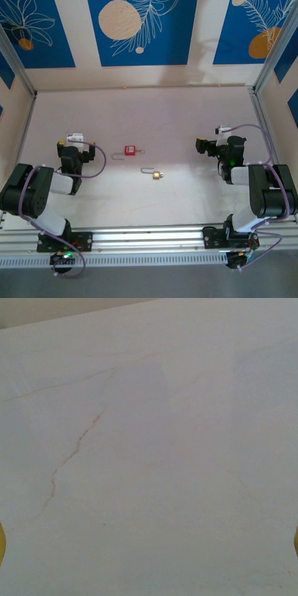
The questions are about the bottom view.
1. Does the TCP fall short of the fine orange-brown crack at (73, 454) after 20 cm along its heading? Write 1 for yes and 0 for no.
0
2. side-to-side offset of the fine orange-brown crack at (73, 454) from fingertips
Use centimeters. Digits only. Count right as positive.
-5.7
